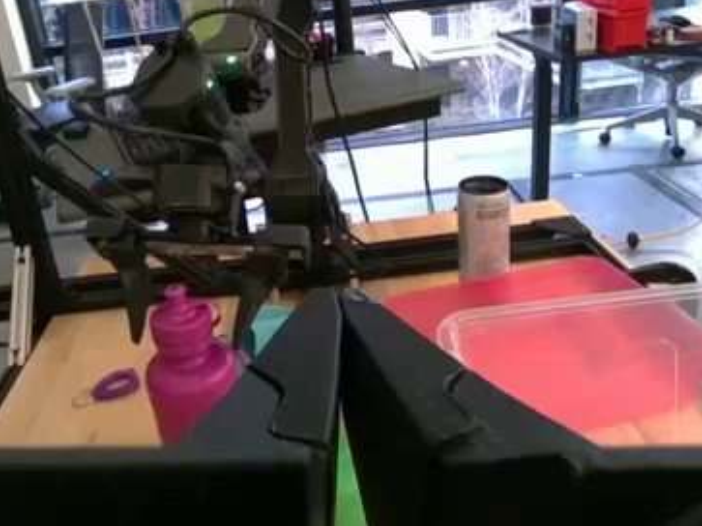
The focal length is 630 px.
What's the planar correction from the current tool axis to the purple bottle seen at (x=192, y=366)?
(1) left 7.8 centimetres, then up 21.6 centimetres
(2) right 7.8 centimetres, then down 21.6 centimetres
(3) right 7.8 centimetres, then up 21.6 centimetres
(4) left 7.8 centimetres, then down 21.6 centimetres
(4)
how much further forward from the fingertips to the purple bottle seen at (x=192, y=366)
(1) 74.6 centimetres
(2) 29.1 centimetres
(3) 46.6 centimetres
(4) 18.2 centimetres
(2)
